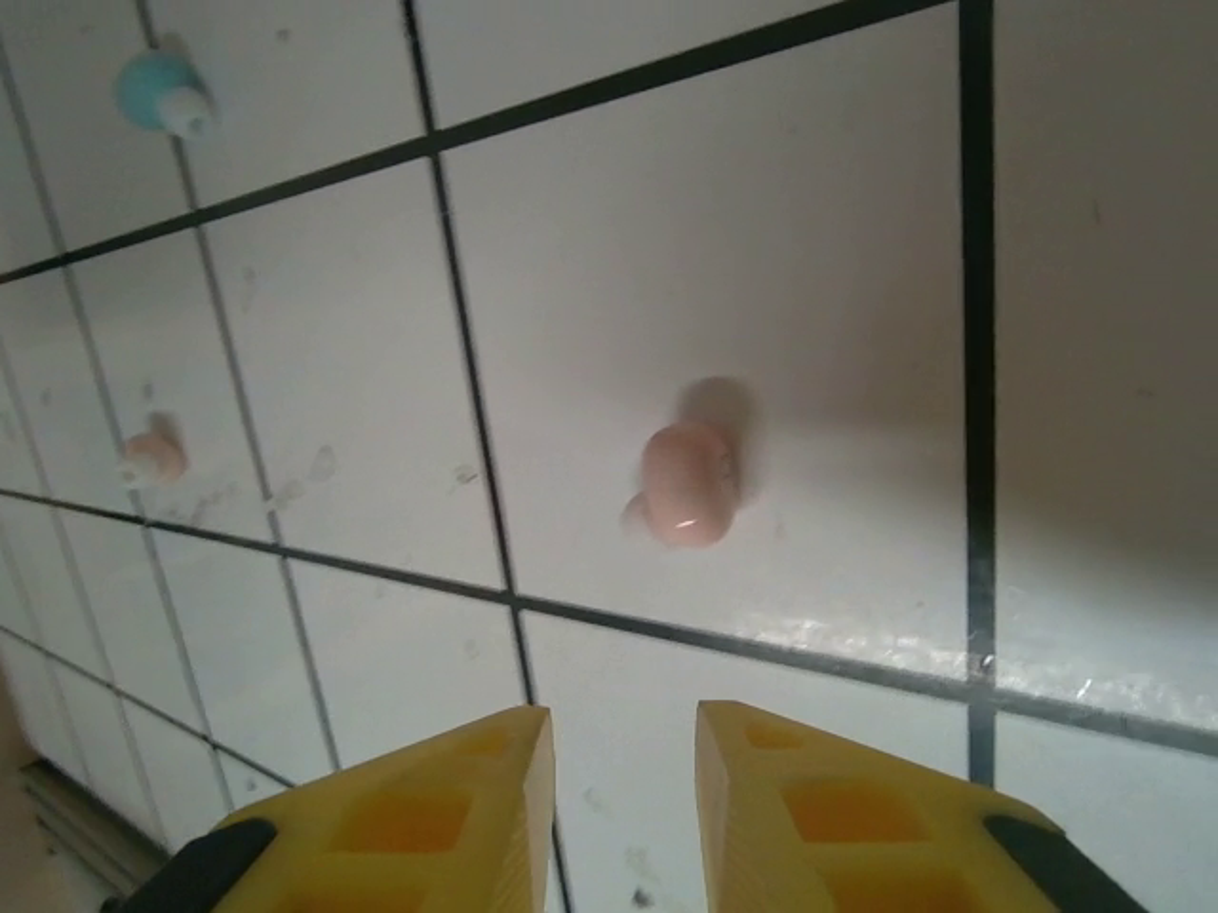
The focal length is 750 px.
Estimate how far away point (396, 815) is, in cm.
7.1
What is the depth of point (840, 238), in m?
0.109
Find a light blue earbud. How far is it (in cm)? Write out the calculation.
Pixel: (164, 90)
Opposite edges: (158, 130), (171, 51)
Apparent size = sqrt((171 - 158)^2 + (130 - 51)^2) = 80 px
Real size ≈ 2.0 cm
Distance from the camera = focal length * real size / apparent size = 750 * 2.0 / 80 = 18.8 cm
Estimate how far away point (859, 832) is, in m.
0.071
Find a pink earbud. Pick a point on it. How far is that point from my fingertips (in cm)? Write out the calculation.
Where the fingertips would meet: pixel (625, 741), depth ≈ 9.3 cm
Pink earbud: pixel (686, 485), depth ≈ 12.8 cm
Forward = object depth - fingertip depth = 12.8 - 9.3 = 3.5 cm
Right of the fingertips ≈ 1.1 cm
Down from the fingertips ≈ -3.1 cm
Distance = sqrt(forward^2 + right^2 + down^2) = sqrt(3.5^2 + 1.1^2 + (-3.1)^2) = 4.8 cm
